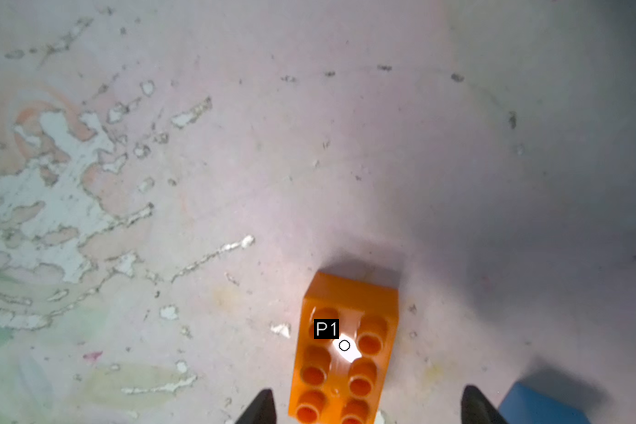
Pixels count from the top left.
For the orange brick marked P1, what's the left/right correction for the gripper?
0.6 cm left
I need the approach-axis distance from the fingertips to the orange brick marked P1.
~1.4 cm
